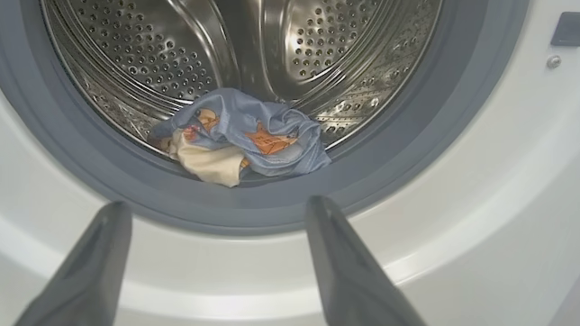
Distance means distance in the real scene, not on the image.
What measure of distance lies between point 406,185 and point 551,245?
5.42 inches

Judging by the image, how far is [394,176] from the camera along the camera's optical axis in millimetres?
339

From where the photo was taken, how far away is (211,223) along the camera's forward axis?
33.9 cm

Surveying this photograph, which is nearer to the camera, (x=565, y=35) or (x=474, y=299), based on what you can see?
(x=565, y=35)

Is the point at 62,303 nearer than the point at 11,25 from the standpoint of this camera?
Yes

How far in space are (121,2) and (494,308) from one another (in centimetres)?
55.3

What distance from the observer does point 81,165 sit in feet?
0.962

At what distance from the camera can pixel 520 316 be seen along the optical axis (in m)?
0.434

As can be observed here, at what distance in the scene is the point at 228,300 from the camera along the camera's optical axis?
0.377m

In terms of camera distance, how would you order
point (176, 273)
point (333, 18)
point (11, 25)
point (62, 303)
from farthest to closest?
point (333, 18) > point (176, 273) > point (11, 25) > point (62, 303)

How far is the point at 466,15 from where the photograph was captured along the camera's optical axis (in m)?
0.296

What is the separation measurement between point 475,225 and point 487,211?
0.014m

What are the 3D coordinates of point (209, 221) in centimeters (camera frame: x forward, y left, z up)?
(33.8, 6.3, -4.6)

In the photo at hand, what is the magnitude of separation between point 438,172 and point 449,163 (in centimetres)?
1.1

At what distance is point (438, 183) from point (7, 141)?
315 mm

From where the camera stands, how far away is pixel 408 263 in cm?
38.1

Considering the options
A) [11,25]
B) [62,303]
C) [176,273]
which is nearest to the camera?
[62,303]

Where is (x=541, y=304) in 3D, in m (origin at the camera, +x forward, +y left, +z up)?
(0.430, -0.232, -0.132)

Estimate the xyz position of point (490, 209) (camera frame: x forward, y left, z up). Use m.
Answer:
(0.361, -0.156, -0.037)

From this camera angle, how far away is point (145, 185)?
31.5cm

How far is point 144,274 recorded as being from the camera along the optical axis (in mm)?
350

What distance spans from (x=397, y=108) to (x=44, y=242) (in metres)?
0.295

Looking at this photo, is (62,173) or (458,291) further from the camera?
(458,291)
